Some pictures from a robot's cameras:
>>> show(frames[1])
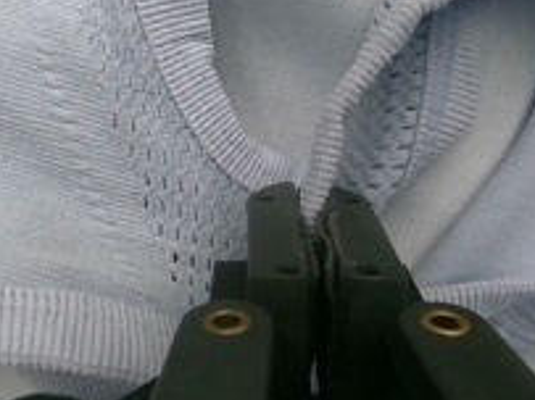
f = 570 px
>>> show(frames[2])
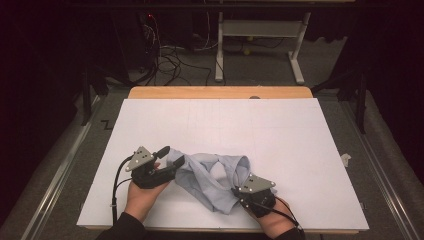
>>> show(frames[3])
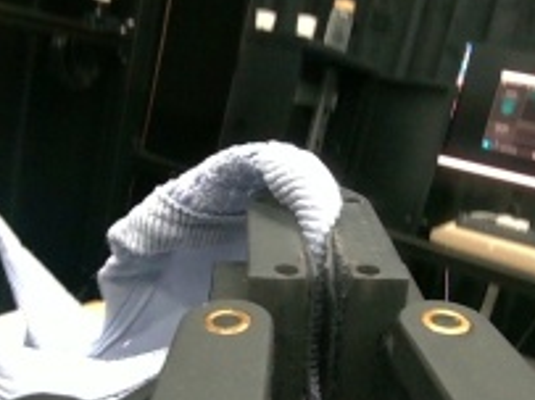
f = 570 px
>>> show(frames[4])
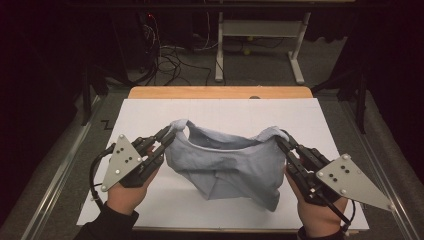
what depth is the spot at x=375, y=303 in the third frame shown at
Roughly 7.9 centimetres.
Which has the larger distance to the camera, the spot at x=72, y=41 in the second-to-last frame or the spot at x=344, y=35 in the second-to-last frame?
The spot at x=344, y=35 in the second-to-last frame.
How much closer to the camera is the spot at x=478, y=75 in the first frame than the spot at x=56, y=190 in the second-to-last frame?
147.4 centimetres.
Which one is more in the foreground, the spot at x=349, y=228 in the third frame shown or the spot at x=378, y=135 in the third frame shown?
The spot at x=349, y=228 in the third frame shown.
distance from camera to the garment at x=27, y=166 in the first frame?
Roughly 10.1 centimetres.
